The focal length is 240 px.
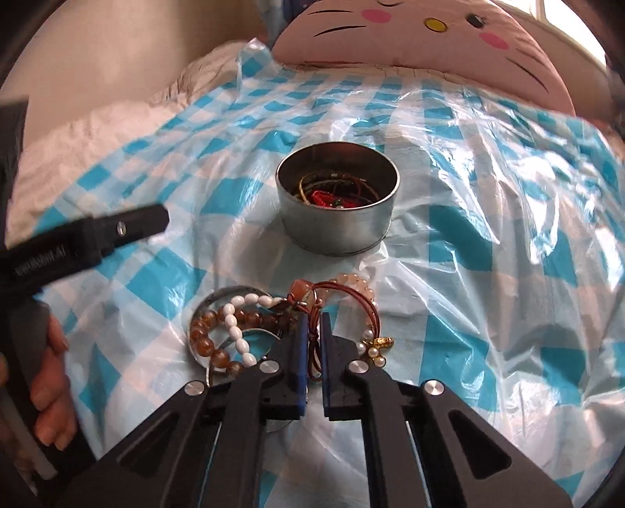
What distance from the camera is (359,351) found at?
91mm

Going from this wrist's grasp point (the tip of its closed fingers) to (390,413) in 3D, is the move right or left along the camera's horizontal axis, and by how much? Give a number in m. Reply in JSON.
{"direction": "right", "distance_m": 0.020}

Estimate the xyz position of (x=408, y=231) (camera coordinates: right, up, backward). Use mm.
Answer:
(79, 25, -189)

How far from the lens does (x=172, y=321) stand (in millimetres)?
147

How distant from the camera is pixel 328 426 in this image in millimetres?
100

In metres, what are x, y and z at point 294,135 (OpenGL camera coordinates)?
(-0.026, 0.170, -0.291)

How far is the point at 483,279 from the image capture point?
0.472 feet

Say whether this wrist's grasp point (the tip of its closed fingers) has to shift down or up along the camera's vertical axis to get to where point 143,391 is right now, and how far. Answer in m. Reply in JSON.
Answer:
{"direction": "down", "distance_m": 0.040}

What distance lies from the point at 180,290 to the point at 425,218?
0.691 ft

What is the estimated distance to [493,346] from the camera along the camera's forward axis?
0.395 feet

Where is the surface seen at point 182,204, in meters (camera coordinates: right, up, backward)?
(-0.144, 0.063, -0.230)

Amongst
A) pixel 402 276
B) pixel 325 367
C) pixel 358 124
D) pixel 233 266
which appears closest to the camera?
pixel 325 367

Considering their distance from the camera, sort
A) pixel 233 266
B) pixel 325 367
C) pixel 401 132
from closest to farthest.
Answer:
pixel 325 367 → pixel 233 266 → pixel 401 132

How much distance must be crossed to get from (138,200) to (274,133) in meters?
0.211

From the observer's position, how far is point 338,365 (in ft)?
0.268

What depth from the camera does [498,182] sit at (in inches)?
6.81

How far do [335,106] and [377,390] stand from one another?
442mm

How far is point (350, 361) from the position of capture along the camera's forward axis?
0.084 meters

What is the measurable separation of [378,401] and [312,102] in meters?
0.530

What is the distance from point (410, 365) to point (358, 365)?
59mm

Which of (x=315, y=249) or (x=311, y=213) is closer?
(x=311, y=213)

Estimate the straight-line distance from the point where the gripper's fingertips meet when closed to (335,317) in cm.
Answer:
2.1

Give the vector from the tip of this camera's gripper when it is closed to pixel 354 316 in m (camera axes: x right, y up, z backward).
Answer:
(0.024, 0.003, -0.014)

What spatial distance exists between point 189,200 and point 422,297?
24.6 cm

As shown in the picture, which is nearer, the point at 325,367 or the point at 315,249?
the point at 325,367

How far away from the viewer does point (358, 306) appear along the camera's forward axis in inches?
5.74

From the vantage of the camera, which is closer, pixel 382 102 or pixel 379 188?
pixel 379 188
